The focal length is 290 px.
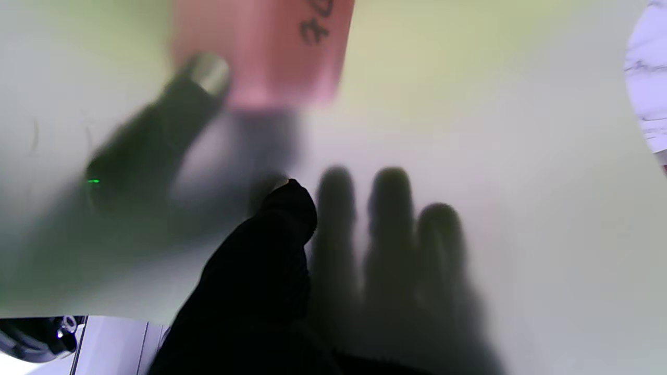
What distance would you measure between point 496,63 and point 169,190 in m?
0.14

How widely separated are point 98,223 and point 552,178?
175mm

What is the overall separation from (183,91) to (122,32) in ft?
0.08

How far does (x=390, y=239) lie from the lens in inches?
4.11

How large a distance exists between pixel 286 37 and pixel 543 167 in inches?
4.33

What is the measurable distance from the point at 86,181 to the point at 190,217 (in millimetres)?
40

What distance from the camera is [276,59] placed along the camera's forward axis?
106mm

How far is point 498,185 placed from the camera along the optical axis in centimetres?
11.0

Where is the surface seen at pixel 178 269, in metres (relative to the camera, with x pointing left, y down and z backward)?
(0.057, 0.027, -0.109)

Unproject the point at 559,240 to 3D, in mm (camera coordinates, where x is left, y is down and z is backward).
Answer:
(-90, 16, -110)

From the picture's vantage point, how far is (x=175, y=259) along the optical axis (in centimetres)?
10.9

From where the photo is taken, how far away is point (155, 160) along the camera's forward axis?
11.0cm

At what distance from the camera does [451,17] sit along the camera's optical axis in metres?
0.10

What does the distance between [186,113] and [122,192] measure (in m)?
0.04

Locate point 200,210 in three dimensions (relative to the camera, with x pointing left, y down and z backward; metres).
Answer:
(0.050, 0.004, -0.112)

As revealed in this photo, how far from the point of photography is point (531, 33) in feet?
0.35

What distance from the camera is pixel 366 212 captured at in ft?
0.35

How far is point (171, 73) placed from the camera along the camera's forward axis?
104 mm
